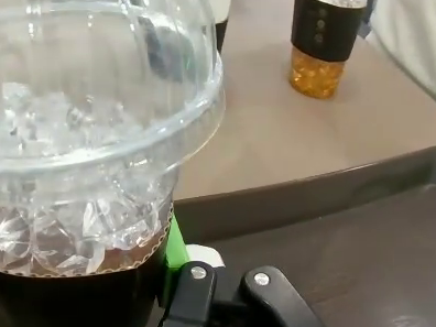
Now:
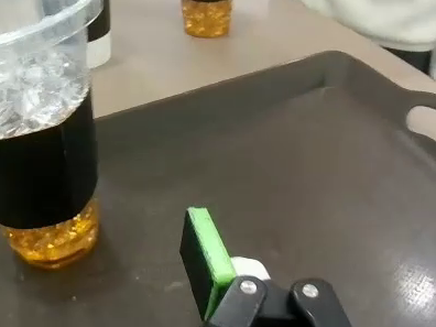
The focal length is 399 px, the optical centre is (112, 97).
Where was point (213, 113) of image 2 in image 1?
[323, 203]
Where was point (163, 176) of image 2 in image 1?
hidden
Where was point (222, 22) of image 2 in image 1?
[331, 83]
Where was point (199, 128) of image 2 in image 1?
[306, 216]
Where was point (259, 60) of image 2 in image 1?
[364, 136]
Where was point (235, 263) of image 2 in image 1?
on the gripper
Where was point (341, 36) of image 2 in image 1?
out of view
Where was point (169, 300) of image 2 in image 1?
out of view
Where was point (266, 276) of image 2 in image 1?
on the gripper
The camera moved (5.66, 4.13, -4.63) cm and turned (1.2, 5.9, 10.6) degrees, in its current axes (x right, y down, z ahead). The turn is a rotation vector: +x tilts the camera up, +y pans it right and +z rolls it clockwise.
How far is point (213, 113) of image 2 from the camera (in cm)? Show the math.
In image 1: (323, 203)
Lens distortion: too large to triangulate
Depth ≈ 31.3 cm
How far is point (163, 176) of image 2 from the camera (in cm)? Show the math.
In image 1: hidden, so can't triangulate
Depth ≈ 27.4 cm
